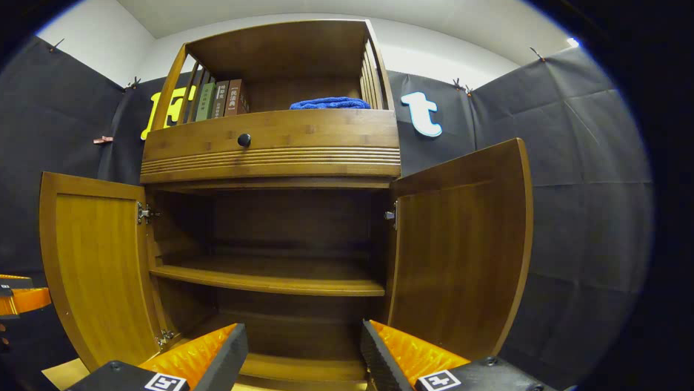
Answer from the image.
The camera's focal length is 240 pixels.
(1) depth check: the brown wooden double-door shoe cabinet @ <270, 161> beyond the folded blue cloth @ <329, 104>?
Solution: No
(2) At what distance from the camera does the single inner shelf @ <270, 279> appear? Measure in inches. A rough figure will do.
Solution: 18
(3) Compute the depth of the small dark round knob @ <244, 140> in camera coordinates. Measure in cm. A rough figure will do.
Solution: 40
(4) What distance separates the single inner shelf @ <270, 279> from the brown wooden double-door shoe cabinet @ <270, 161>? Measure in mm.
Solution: 285
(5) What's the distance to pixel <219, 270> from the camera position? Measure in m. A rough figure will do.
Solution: 0.49
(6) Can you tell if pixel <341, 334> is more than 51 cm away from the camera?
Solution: Yes
